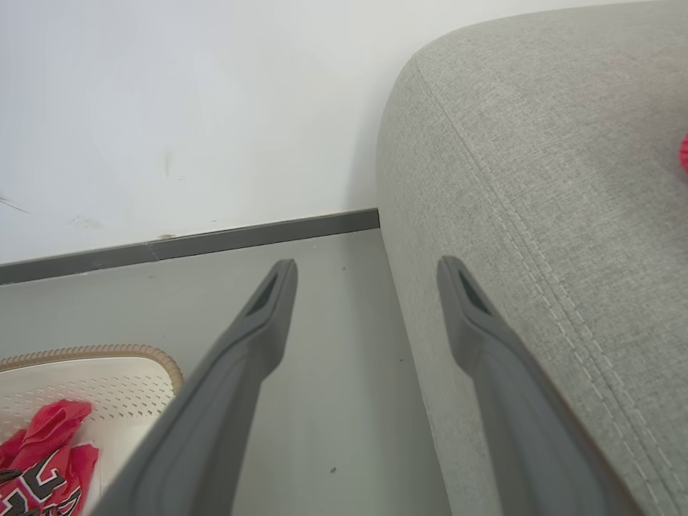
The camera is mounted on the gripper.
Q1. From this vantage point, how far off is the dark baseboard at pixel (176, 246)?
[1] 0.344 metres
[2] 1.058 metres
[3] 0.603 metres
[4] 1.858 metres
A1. [3] 0.603 metres

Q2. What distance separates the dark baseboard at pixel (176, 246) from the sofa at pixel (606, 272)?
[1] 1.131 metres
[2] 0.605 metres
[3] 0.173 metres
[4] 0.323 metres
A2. [2] 0.605 metres

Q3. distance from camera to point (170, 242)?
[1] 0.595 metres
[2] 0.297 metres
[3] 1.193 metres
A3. [1] 0.595 metres

